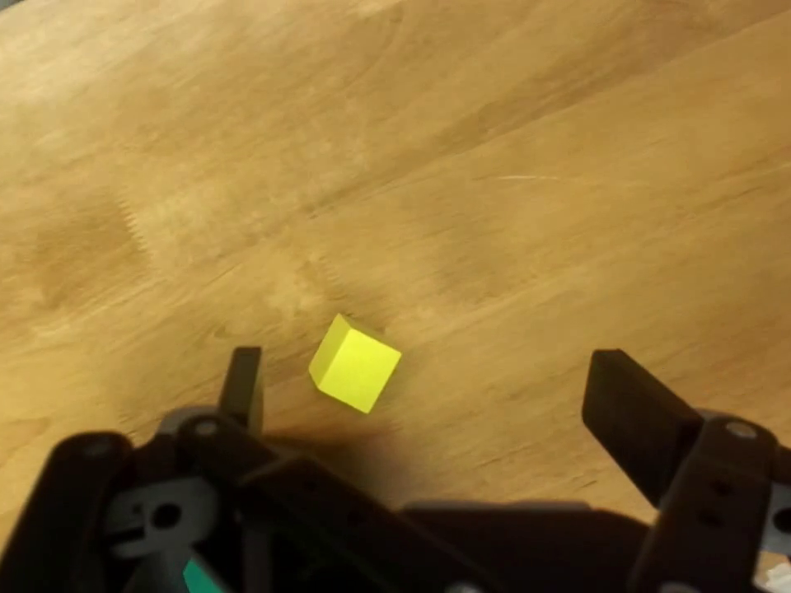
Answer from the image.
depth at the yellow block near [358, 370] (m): 0.29
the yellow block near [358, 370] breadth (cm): 4
